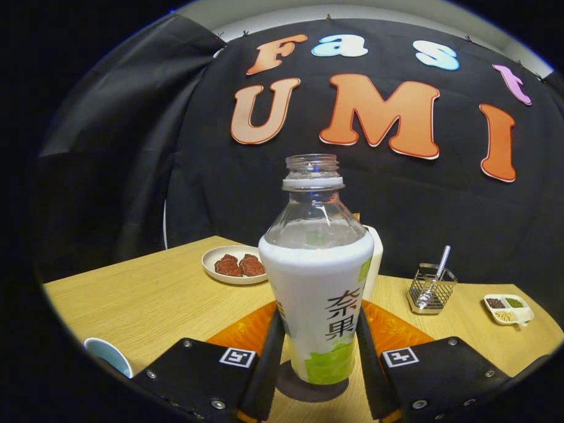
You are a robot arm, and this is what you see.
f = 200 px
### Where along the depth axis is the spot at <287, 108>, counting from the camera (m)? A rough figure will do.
0.58 metres

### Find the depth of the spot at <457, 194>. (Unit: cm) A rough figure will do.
37 centimetres

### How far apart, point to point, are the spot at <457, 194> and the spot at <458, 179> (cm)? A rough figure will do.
4 centimetres

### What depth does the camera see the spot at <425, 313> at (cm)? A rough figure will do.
26 centimetres

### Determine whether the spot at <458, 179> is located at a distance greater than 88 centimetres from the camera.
no

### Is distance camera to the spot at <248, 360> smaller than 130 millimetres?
yes

